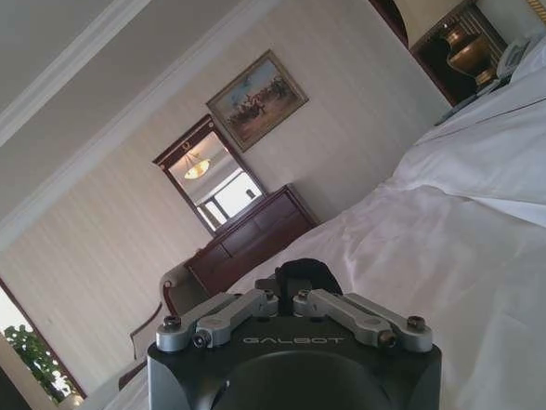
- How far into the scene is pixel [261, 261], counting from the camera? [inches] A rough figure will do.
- 123in
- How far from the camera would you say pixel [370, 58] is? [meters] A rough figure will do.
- 3.30m
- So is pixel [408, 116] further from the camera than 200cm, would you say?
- yes
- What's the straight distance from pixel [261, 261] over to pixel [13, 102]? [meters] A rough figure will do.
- 2.28m
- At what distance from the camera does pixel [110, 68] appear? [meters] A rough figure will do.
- 2.91m
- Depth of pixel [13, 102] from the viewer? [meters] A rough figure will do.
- 2.64m
